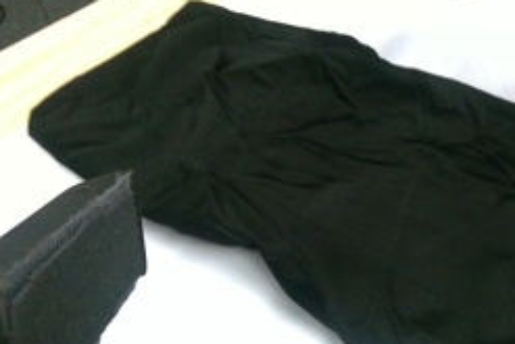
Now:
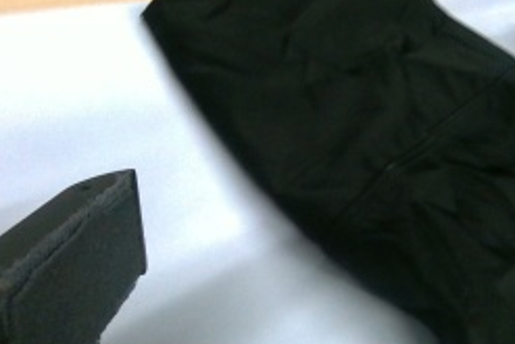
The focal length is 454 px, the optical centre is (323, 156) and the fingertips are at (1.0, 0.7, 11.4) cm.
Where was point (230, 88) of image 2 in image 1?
[95, 157]
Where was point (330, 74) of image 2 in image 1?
[170, 111]
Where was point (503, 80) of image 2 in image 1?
[298, 55]
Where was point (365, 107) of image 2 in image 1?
[194, 125]
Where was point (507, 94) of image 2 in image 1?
[306, 63]
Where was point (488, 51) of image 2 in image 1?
[289, 34]
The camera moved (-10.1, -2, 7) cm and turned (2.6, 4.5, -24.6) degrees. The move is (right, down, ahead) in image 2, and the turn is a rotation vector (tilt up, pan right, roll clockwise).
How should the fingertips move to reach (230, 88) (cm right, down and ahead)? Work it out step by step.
Match in image 1: (95, 157)
Lens distortion: small
With the camera's turn undone = (95, 157) rotated by (-2.6, -4.5, 24.6) degrees = (67, 71)
Disparity in x = 67 - 230 = -163 px
Pixels from centre = 67 - 323 = -256 px
Depth = (focal length * move right - pixels from centre * move ahead) / disparity = (454 * (-10.1) - (-256) * 7) / (-163) = (-4585.4 - (-1792)) / (-163) = -2793.4 / (-163) = 17.1 cm
Right of the camera = (x - centre x) * depth / focal length = (230 - 323) * 17.1 / 454 = -3.5 cm
Down from the camera = (y - centre y) * depth / focal length = (88 - 156) * 17.1 / 454 = -2.6 cm
Offset = (right, down, depth) - fingertips = (-3.5, -2.6, 17.1) - (1.0, 0.7, 11.4) = (-4.5, -3.3, 5.7) cm
Would the fingertips close on that exact spot? no
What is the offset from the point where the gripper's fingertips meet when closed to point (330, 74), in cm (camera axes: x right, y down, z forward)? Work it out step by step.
Match in image 1: (170, 111)
Lens distortion: small
With the camera's turn undone = (170, 111) rotated by (-2.6, -4.5, 24.6) degrees = (161, 62)
Disparity in x = 161 - 330 = -169 px
Pixels from centre = 161 - 323 = -162 px
Depth = (focal length * move right - pixels from centre * move ahead) / disparity = (454 * (-10.1) - (-162) * 7) / (-169) = (-4585.4 - (-1134)) / (-169) = -3451.4 / (-169) = 20.4 cm
Right of the camera = (x - centre x) * depth / focal length = (330 - 323) * 20.4 / 454 = 0.3 cm
Down from the camera = (y - centre y) * depth / focal length = (74 - 156) * 20.4 / 454 = -3.7 cm
Offset = (right, down, depth) - fingertips = (0.3, -3.7, 20.4) - (1.0, 0.7, 11.4) = (-0.7, -4.4, 9.0) cm
Would the fingertips close on that exact spot? no
